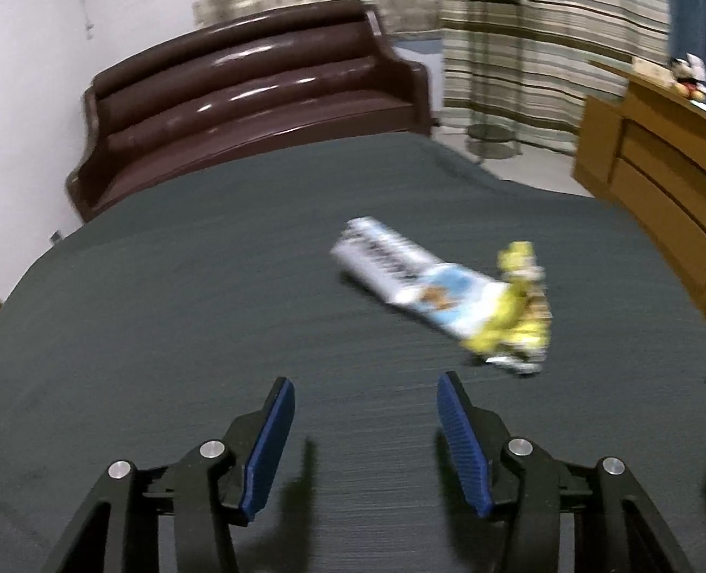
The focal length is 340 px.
<question>what is distance of the yellow wrapper at pixel (515, 311) to the camera</question>
<answer>154 millimeters</answer>
<question>what is distance of point (252, 58) to the camera</question>
<answer>1455 millimeters</answer>
<question>what is distance of point (480, 85) to the camera</question>
<answer>1515 millimeters</answer>
<question>what is distance of the white-and-blue wrapper at pixel (404, 271) to the camera</question>
<answer>183 millimeters</answer>
<question>what is distance of point (279, 184) to the camera</question>
<answer>351 millimeters</answer>
<question>what is distance of point (259, 346) to the camera</question>
<answer>181 millimeters</answer>
<question>distance from camera to point (537, 74)?</question>
<answer>1333 millimeters</answer>
<question>What's the distance to point (422, 22) from the camera position?</question>
<answer>1496 millimeters</answer>
